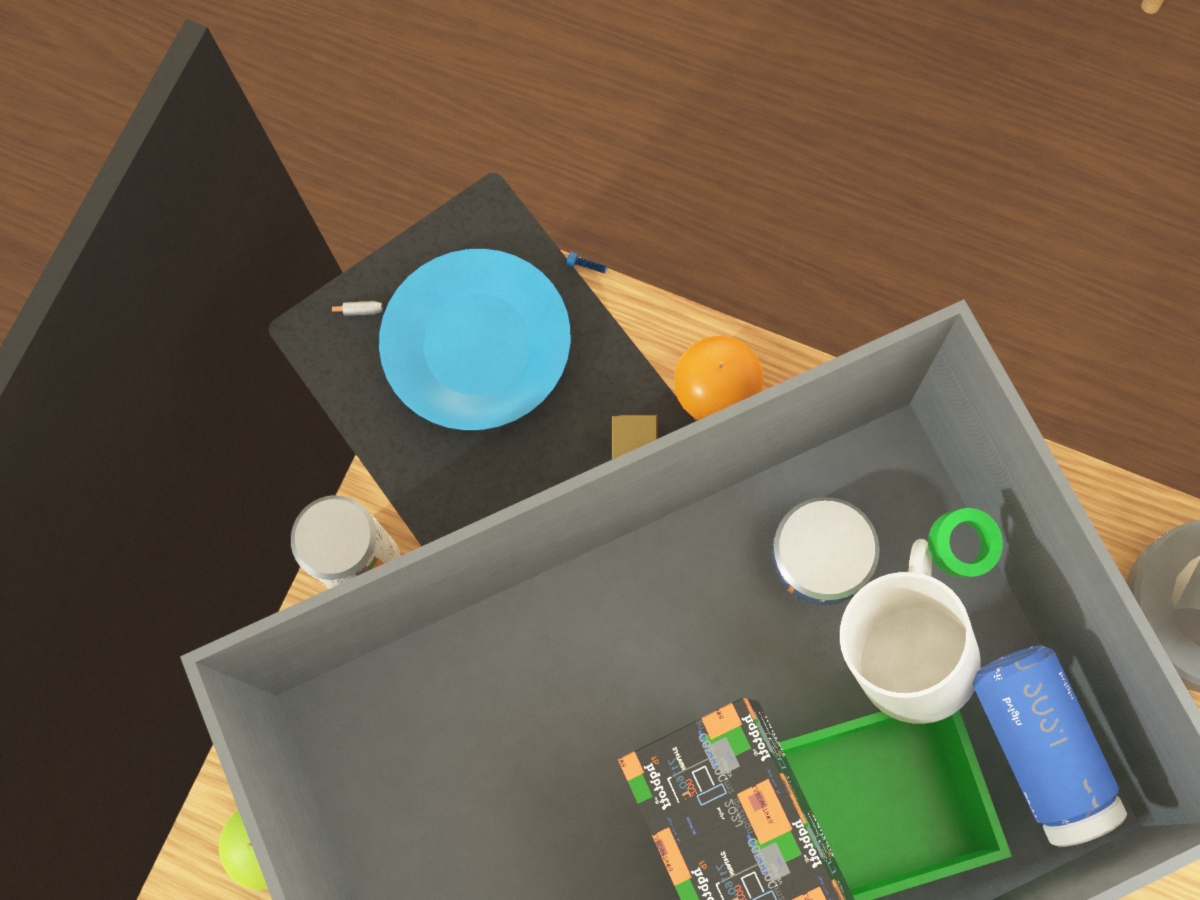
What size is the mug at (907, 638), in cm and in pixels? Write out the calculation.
Real span ≈ 11.2 cm
Edge pixels: (874, 580), (950, 714)
Span in the image = √((950 − 874)² + (714 − 580)²) = 154 px
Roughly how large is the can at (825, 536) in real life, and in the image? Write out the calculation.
Real span ≈ 8.7 cm
Edge pixels: (825, 497), (825, 604)
Span in the image = 604 − 497 = 107 px
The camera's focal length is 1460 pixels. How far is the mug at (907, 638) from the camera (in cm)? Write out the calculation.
Distance from the camera = focal length × real span ÷ span in the image = 1460 × 11.2 ÷ 154 = 106.2 cm
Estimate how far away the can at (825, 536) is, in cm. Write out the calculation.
Distance from the camera = focal length × real span ÷ span in the image = 1460 × 8.7 ÷ 107 = 118.7 cm
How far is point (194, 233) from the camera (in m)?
1.310
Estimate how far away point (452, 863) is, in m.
1.158
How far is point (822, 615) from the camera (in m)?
1.199
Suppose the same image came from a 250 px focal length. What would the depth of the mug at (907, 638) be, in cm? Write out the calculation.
Distance from the camera = focal length × real span ÷ span in the image = 250 × 11.2 ÷ 154 = 18.2 cm
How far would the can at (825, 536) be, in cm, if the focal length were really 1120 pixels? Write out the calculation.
Distance from the camera = focal length × real span ÷ span in the image = 1120 × 8.7 ÷ 107 = 91.1 cm
